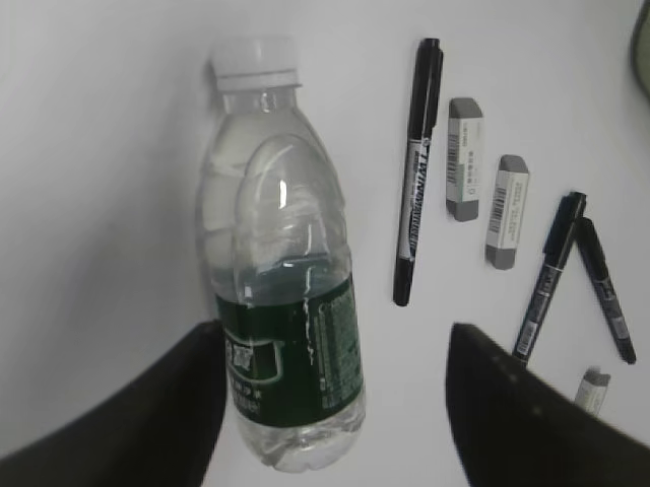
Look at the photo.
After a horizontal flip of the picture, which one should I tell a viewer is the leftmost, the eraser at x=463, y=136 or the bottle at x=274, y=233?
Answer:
The eraser
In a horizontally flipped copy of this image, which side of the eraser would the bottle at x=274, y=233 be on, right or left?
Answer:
Right
